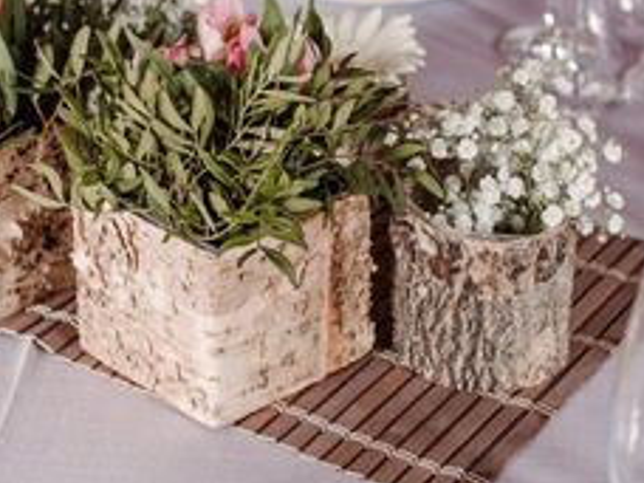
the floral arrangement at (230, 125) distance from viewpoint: 51.0 inches.
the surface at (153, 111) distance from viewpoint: 51.0 inches.
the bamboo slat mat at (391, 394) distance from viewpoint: 53.0 inches.
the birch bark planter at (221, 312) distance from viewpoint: 51.2 inches.
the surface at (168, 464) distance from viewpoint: 51.6 inches.
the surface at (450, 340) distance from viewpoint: 52.8 inches.
